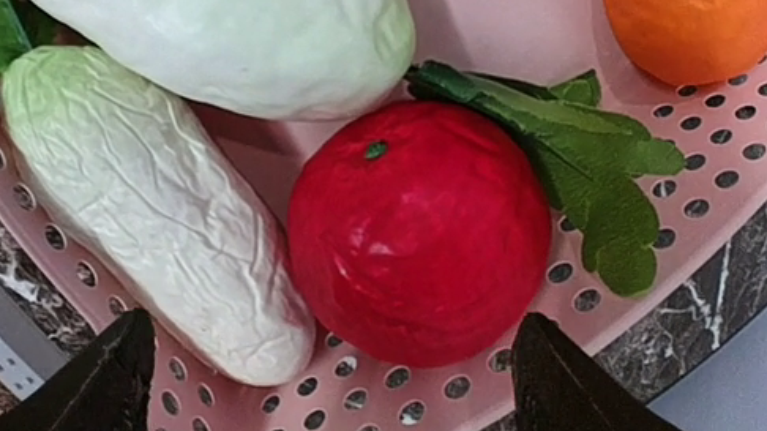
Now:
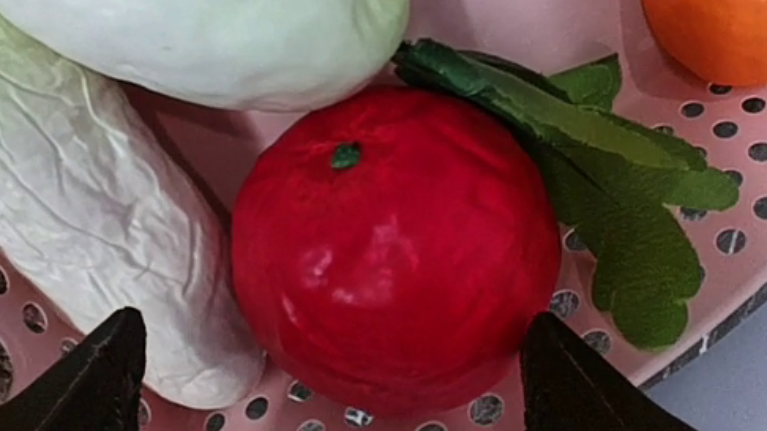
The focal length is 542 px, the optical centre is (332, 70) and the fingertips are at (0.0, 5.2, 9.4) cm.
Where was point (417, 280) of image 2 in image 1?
[436, 230]
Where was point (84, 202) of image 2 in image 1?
[173, 196]
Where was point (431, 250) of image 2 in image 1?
[445, 208]
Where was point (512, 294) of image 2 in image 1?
[509, 243]
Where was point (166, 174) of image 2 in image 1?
[233, 177]
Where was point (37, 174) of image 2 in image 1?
[138, 173]
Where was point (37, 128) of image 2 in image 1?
[137, 137]
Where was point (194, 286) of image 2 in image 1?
[259, 266]
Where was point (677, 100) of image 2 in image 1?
[651, 105]
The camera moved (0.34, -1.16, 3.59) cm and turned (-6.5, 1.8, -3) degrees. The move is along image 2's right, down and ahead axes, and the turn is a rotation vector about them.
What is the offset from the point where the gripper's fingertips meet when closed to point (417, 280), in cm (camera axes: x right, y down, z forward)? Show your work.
Same point in image 1: (436, 230)
Lens distortion: small
Without the rotation = (436, 230) rotated by (6.5, -1.8, 3) degrees = (409, 169)
Parallax in y = 169 - 280 = -111 px
Pixels from centre = 169 - 70 = 99 px
Depth = (focal length · move down - pixels from centre · move ahead) / parallax = (542 · (-1.16) - 99 · 3.59) / (-111) = (-628.72 - 355.41) / (-111) = -984.13 / (-111) = 8.9 cm
Right of the camera ≈ 1.5 cm
Down from the camera ≈ 3.6 cm
From the fingertips = (right, down, depth) - fingertips = (1.5, 3.6, 8.9) - (0.0, 5.2, 9.4) = (1.5, -1.6, -0.5) cm
If I closed now, would that point be between the fingertips? maybe
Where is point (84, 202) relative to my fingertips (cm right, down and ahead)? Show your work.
Same point in image 1: (173, 196)
Lens distortion: too large to triangulate
Estimated depth ≈ 9.9 cm
Right of the camera ≈ -5.0 cm
Down from the camera ≈ 2.7 cm
From the fingertips = (right, down, depth) - fingertips = (-5.0, 2.7, 9.9) - (0.0, 5.2, 9.4) = (-5.0, -2.5, 0.5) cm
If I closed now, would that point be between the fingertips? no
